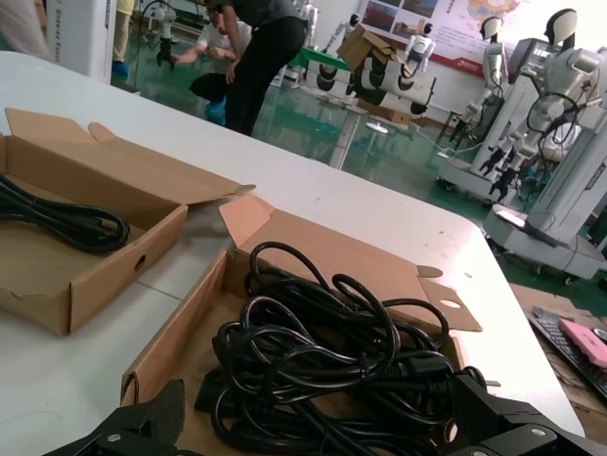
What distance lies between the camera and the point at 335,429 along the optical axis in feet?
0.921

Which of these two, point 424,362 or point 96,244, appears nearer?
point 424,362

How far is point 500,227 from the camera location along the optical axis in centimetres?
220.4

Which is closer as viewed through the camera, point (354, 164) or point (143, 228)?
point (143, 228)

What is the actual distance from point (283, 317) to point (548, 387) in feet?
1.099

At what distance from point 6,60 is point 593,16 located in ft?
15.285

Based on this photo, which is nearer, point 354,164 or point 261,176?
point 261,176

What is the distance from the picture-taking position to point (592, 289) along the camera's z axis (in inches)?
100.24

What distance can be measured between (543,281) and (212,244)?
237.9 centimetres

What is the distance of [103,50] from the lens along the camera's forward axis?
206.0 centimetres

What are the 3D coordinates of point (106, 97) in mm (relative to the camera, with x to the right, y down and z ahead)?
(-422, -279, 815)

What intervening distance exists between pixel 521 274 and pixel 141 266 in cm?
234.7

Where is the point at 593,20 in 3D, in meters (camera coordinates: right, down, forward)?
(2.741, -1.963, 3.568)

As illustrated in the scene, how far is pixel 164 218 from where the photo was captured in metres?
0.404

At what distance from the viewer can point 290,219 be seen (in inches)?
22.48

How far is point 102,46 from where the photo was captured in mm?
2041

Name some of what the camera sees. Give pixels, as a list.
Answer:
- cords (333, 355)

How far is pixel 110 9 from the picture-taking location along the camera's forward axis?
6.564 feet
